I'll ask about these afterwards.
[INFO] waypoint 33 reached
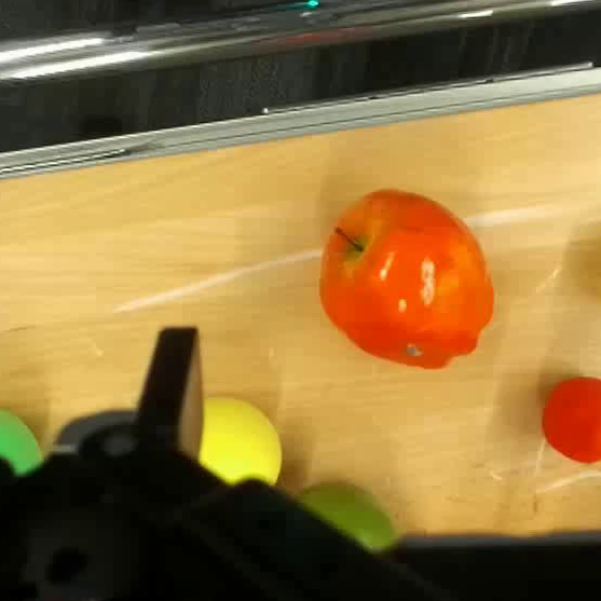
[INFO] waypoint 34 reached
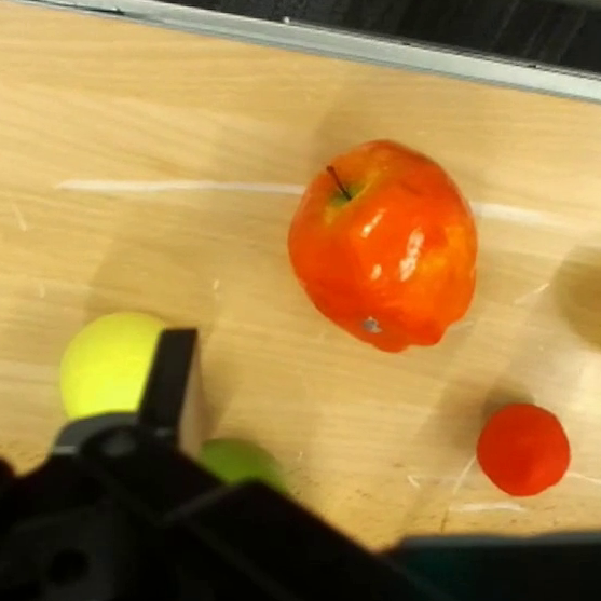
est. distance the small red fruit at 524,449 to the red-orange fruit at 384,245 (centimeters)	14.0
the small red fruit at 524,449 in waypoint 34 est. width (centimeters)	4.4
